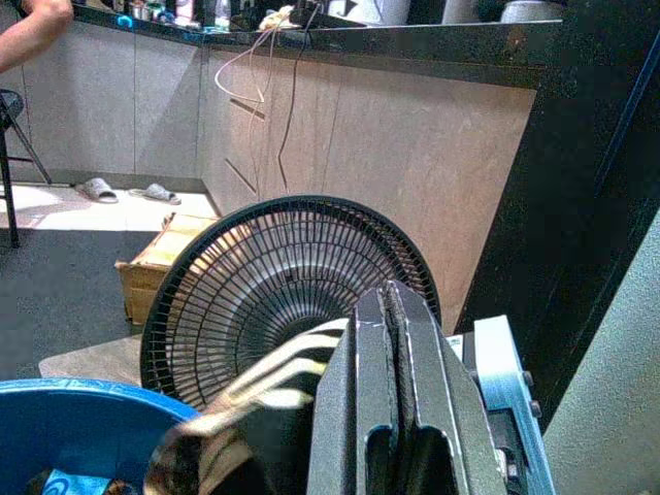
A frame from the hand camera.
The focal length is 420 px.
how far away is the point at (560, 298) from the camera in this shot
(in millimetres) Tell me briefly.
Answer: Maybe 407 mm.
Report the depth value at the point at (315, 203). (in millimetres) Tell me briefly.
Answer: Roughly 449 mm from the viewpoint.
quick q: the point at (447, 110) under 760 mm from the cam?
Answer: yep
How distant is the point at (318, 152) from the point at (315, 203) (millimetres)? Tell me briefly.
Answer: Around 540 mm.
What depth does the camera see the point at (362, 391) at (millimetres)? Tell me briefly.
Answer: Depth: 72 mm.
